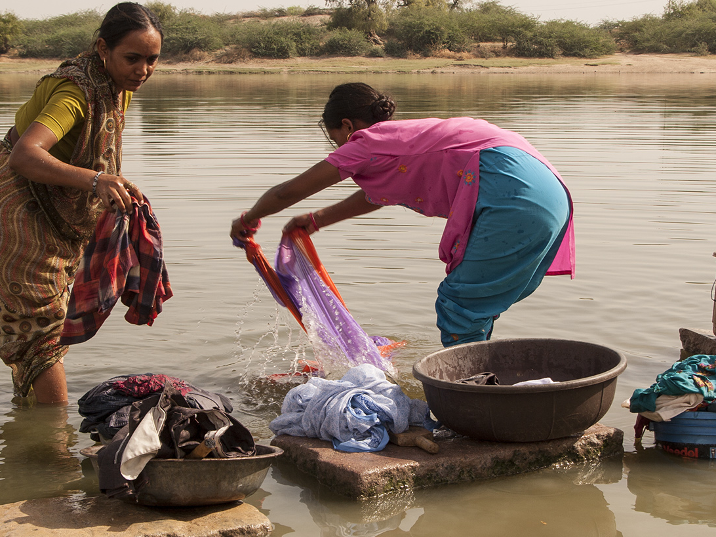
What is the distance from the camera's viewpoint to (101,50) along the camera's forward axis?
3992mm

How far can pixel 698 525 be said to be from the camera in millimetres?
3312

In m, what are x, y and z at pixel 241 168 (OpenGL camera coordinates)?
(-1.57, 1.35, -12.48)

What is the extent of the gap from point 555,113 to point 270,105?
7.30m

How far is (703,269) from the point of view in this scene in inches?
286

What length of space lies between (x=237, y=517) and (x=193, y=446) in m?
0.30

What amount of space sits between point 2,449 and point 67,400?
0.55 m

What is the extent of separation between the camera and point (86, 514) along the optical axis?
10.6 ft

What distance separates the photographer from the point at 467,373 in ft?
13.6

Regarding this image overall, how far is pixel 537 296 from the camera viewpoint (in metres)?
6.63

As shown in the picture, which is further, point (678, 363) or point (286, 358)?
point (286, 358)

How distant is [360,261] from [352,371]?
375cm

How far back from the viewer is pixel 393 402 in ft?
12.8

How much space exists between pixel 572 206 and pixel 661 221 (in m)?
5.30

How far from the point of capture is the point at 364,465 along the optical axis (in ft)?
11.6

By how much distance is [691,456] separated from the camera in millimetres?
3905

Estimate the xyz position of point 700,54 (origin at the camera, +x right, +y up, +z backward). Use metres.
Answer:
(18.29, 11.44, -49.63)

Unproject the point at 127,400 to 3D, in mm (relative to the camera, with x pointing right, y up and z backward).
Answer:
(-969, -557, -3865)

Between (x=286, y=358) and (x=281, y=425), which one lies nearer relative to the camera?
(x=281, y=425)

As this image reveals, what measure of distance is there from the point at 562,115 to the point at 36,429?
17.3 m

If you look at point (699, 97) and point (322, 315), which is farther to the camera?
point (699, 97)

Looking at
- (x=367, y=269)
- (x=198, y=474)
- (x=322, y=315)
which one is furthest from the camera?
(x=367, y=269)

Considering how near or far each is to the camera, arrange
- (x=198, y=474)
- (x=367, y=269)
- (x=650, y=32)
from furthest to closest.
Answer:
(x=650, y=32), (x=367, y=269), (x=198, y=474)
